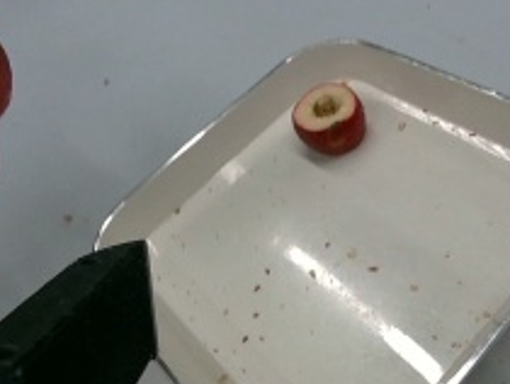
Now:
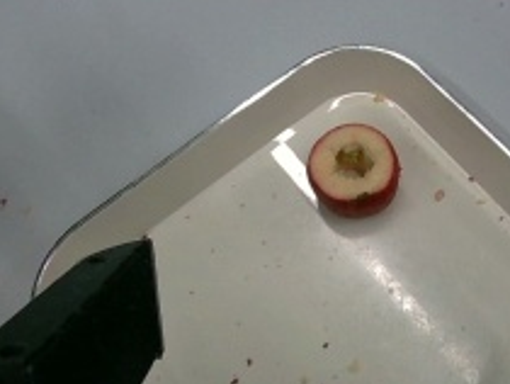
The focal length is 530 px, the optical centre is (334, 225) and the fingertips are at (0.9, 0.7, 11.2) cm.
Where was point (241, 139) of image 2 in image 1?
[243, 127]
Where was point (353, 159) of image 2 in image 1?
[326, 107]
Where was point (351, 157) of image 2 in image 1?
[325, 106]
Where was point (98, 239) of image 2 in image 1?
[139, 218]
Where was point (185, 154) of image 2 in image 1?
[201, 138]
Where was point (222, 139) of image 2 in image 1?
[227, 128]
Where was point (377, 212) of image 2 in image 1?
[354, 147]
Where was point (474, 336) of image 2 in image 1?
[447, 210]
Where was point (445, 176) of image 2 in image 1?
[404, 114]
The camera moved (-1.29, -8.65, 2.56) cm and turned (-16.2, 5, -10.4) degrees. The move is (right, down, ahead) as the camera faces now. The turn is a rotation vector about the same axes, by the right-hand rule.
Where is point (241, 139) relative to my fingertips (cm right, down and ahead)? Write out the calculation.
In image 1: (243, 127)
Lens distortion: small
Without the rotation = (243, 127) rotated by (16.2, -5, 10.4) degrees = (219, -66)
Disparity in y = -66 − 139 = -205 px
Pixels from centre = -66 − 225 = -291 px
Depth = (focal length × move down − pixels from centre × move ahead) / disparity = (530 × (-8.65) − (-291) × 2.56) / (-205) = (-4584.5 − (-744.96)) / (-205) = -3839.54 / (-205) = 18.7 cm
Right of the camera = (x − centre x) × depth / focal length = (241 − 334) × 18.7 / 530 = -3.3 cm
Down from the camera = (y − centre y) × depth / focal length = (139 − 225) × 18.7 / 530 = -3.0 cm
From the fingertips = (right, down, depth) − fingertips = (-3.3, -3.0, 18.7) − (0.9, 0.7, 11.2) = (-4.2, -3.7, 7.5) cm
Would closing now pinch that exact spot? no
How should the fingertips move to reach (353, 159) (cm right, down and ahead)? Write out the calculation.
In image 1: (326, 107)
Lens distortion: small
Without the rotation = (326, 107) rotated by (16.2, -5, 10.4) degrees = (315, -70)
Disparity in y = -70 − 159 = -229 px
Pixels from centre = -70 − 225 = -295 px
Depth = (focal length × move down − pixels from centre × move ahead) / disparity = (530 × (-8.65) − (-295) × 2.56) / (-229) = (-4584.5 − (-755.2)) / (-229) = -3829.3 / (-229) = 16.7 cm
Right of the camera = (x − centre x) × depth / focal length = (353 − 334) × 16.7 / 530 = 0.6 cm
Down from the camera = (y − centre y) × depth / focal length = (159 − 225) × 16.7 / 530 = -2.1 cm
From the fingertips = (right, down, depth) − fingertips = (0.6, -2.1, 16.7) − (0.9, 0.7, 11.2) = (-0.3, -2.8, 5.5) cm
Would closing now pinch that exact spot? no
